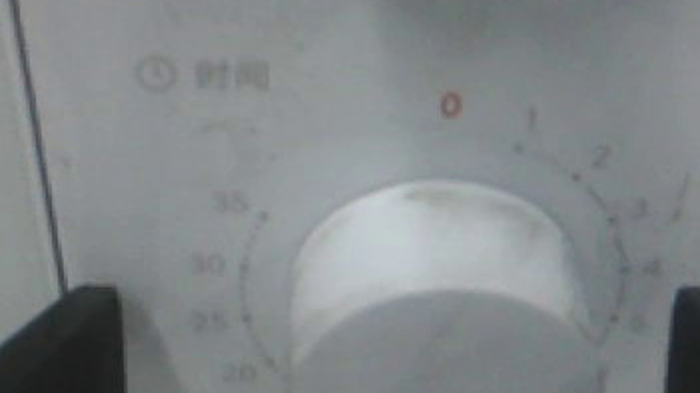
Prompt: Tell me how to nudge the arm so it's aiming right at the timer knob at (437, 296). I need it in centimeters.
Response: right 0.4 centimeters / up 1.5 centimeters

